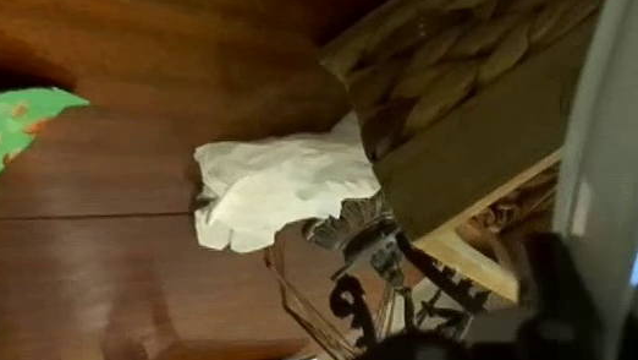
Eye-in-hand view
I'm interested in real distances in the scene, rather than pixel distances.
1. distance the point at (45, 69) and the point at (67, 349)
roughly 14.2 inches
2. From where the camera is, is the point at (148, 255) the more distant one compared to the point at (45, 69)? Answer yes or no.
yes
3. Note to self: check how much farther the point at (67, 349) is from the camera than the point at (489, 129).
roughly 11.8 inches
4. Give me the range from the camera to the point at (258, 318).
roughly 33.1 inches
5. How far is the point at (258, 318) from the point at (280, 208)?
roughly 11.9 inches
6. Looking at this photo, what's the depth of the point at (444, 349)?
roughly 4.7 inches
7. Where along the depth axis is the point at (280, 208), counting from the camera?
roughly 22.1 inches
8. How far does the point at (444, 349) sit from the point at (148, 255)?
roughly 19.8 inches
